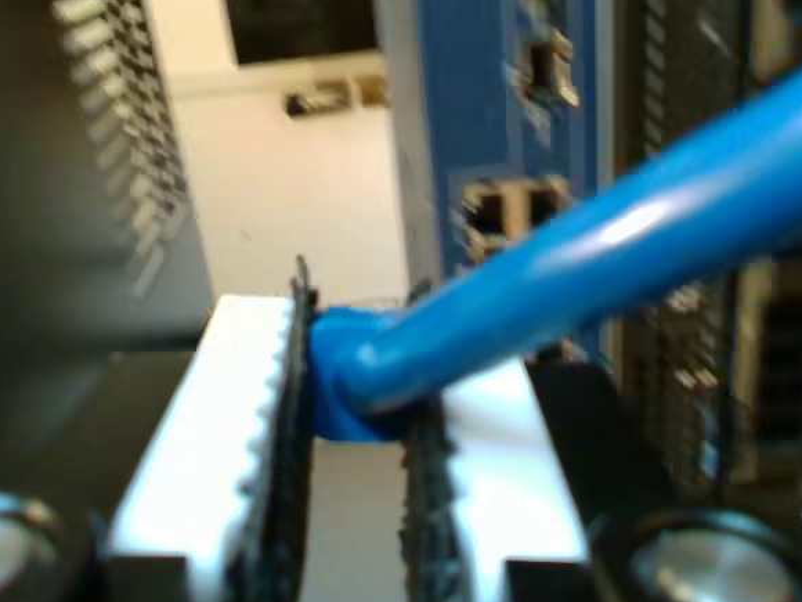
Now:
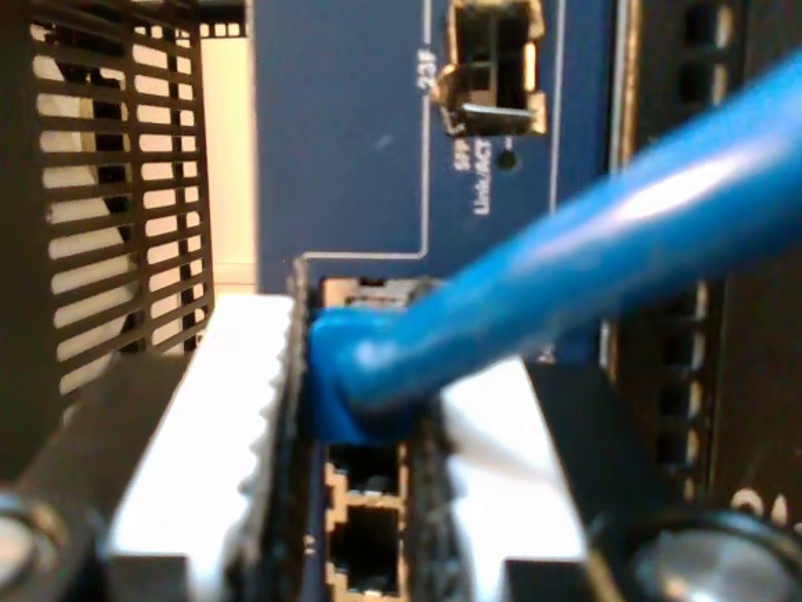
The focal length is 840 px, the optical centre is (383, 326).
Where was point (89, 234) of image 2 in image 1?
[114, 132]
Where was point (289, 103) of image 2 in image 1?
[443, 121]
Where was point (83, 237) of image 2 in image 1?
[112, 136]
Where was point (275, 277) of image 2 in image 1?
[437, 210]
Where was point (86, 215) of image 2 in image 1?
[109, 116]
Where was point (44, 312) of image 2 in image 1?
[107, 205]
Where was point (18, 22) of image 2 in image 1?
out of view
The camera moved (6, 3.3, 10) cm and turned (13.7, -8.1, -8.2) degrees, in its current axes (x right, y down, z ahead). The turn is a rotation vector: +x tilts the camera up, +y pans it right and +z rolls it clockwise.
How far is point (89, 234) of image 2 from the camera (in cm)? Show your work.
Match in image 1: (114, 132)
Lens distortion: small
Corrected for the turn = (114, 132) rotated by (-13.7, 8.1, 8.2) degrees = (260, 313)
Disparity in x = 260 − 89 = 171 px
Pixels from centre = 260 − 383 = -123 px
Depth = (focal length × move right − pixels from centre × move ahead) / disparity = (840 × 6 − (-123) × 10) / 171 = (5040 − (-1230)) / 171 = 6270 / 171 = 36.7 cm
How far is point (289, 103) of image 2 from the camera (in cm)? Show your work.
Match in image 1: (443, 121)
Lens distortion: small
Corrected for the turn = (443, 121) rotated by (-13.7, 8.1, 8.2) degrees = (576, 342)
Disparity in x = 576 − 289 = 287 px
Pixels from centre = 576 − 383 = 193 px
Depth = (focal length × move right − pixels from centre × move ahead) / disparity = (840 × 6 − 193 × 10) / 287 = (5040 − 1930) / 287 = 3110 / 287 = 10.8 cm
